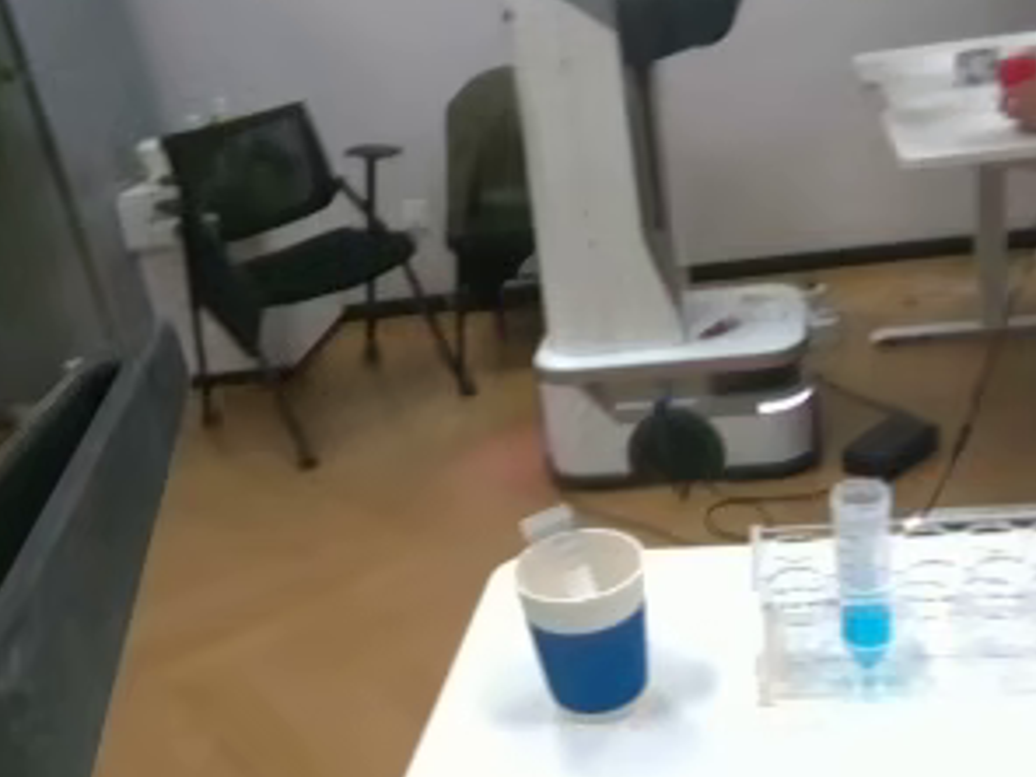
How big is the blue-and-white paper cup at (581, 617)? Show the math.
Actual size ≈ 10.5 cm
Edge pixels: (577, 533), (587, 714)
Size in pixels = √((587 − 577)² + (714 − 533)²) = 181 px
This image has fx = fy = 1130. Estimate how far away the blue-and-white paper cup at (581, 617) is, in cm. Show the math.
Depth = focal length × actual size / size in pixels = 1130 × 10.5 / 181 = 65.6 cm
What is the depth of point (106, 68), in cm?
340.3
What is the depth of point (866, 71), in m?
2.462
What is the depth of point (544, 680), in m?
0.701
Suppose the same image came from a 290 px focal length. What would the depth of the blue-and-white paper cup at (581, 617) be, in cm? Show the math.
Depth = focal length × actual size / size in pixels = 290 × 10.5 / 181 = 16.8 cm
